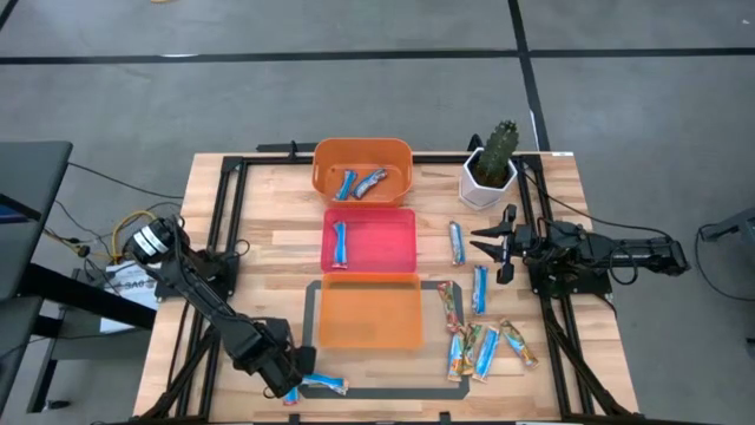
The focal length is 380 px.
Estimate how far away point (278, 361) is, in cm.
74.3
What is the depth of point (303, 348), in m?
0.858
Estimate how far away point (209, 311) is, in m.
0.667
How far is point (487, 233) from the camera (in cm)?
89.0
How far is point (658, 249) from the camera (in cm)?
84.4
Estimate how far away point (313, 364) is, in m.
0.843
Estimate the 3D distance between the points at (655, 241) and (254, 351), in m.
0.899
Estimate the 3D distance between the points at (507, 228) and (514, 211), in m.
0.043
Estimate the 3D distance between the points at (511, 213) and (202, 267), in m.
0.734
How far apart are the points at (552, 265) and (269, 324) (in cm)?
69.3
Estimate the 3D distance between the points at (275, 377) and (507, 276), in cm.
52.6
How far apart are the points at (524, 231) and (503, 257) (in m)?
0.089
